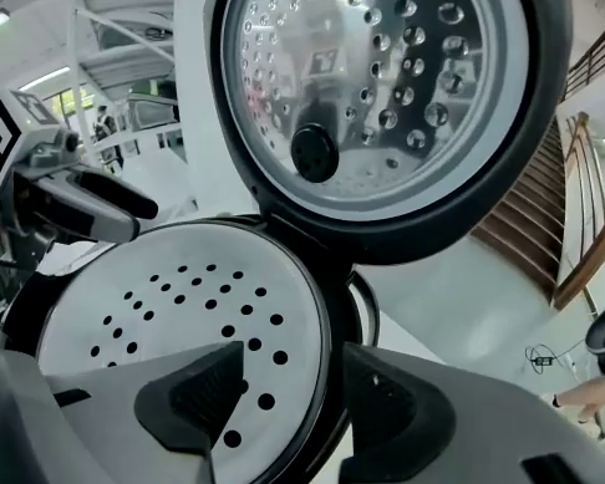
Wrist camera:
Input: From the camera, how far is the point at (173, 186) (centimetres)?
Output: ~115.9 centimeters
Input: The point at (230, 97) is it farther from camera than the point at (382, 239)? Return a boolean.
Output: True
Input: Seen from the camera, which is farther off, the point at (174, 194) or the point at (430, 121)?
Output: The point at (174, 194)
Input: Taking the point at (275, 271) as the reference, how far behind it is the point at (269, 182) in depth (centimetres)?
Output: ~4.0 centimeters
